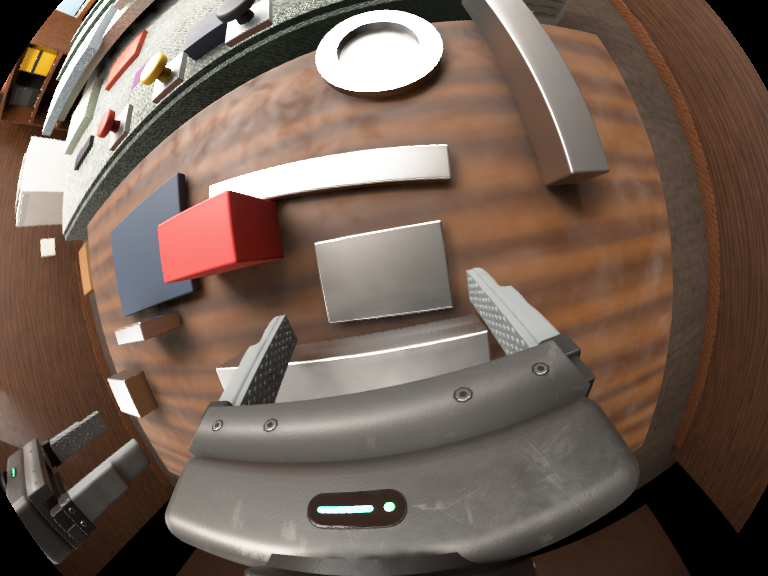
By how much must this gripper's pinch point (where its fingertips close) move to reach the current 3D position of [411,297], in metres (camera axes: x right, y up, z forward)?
(0.023, 0.005, 0.022)

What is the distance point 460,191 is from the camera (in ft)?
0.55

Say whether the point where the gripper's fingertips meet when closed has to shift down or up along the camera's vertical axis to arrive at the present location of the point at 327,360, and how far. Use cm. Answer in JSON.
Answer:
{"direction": "down", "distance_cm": 3.3}

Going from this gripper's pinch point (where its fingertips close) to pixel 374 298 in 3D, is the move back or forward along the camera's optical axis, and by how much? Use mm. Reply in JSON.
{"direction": "forward", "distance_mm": 25}

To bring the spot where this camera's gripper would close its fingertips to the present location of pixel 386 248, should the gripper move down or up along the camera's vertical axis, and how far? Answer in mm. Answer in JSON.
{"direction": "up", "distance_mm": 38}

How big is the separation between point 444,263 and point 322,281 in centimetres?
8.5

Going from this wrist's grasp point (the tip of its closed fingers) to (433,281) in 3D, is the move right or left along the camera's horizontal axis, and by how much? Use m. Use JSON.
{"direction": "right", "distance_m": 0.037}

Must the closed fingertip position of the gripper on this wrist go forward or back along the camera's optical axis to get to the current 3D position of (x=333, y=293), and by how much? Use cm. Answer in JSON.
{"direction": "forward", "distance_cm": 2.8}

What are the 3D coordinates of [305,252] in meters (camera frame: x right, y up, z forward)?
(-0.059, 0.027, 0.187)

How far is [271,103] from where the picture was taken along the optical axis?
17.1 centimetres

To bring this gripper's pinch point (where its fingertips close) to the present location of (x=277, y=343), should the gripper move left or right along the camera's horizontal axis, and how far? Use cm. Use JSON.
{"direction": "left", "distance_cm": 5.3}

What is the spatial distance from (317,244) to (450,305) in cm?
10.1

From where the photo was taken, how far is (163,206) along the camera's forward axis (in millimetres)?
186

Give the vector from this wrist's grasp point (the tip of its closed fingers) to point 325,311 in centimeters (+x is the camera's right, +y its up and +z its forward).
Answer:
(-4.0, -0.6, 4.0)

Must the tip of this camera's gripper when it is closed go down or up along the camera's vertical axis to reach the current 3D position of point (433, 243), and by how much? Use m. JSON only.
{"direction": "up", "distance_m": 0.041}

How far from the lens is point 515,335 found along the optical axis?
0.09m

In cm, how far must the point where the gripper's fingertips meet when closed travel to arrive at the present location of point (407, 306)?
3.1

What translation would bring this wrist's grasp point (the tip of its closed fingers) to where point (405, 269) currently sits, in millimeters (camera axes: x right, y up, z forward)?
(18, 24, 19)

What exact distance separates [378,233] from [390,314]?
55mm

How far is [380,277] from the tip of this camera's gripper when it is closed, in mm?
29
